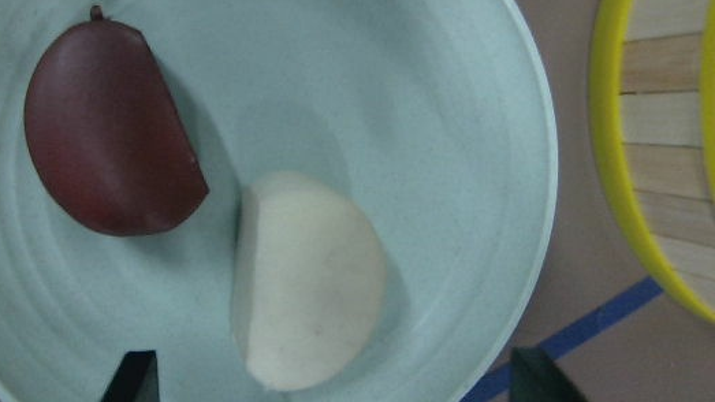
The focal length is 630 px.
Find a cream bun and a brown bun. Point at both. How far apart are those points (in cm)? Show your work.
Cream bun: at (306, 283), depth ≈ 18.3 cm
Brown bun: at (107, 140), depth ≈ 16.5 cm
Difference in the image plane ≈ 6.7 cm
Depth difference = 18.3 - 16.5 = 1.8 cm
Total distance = sqrt(difference in the image plane^2 + depth difference^2) = sqrt(6.7^2 + 1.8^2) = 6.9 cm
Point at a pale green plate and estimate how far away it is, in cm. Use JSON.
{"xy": [387, 18], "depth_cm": 21.8}
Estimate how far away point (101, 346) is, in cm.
20.2
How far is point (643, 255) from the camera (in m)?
0.237
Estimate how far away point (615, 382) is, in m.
0.254
